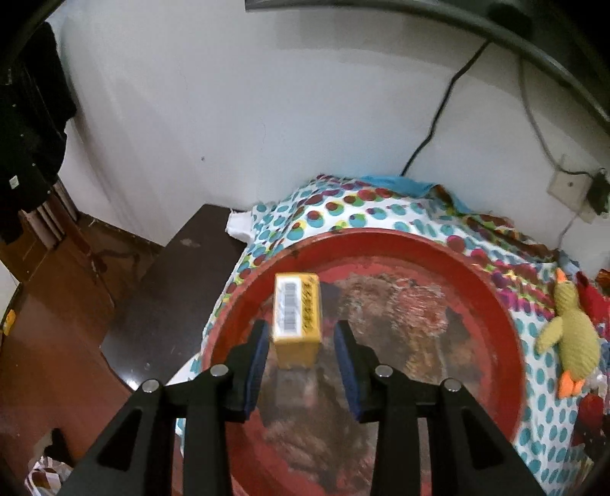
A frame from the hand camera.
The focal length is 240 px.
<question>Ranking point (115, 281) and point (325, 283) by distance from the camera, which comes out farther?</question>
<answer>Point (115, 281)</answer>
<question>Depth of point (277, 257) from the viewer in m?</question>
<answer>0.246 metres</answer>
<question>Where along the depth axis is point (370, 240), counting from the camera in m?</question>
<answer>0.271 metres</answer>
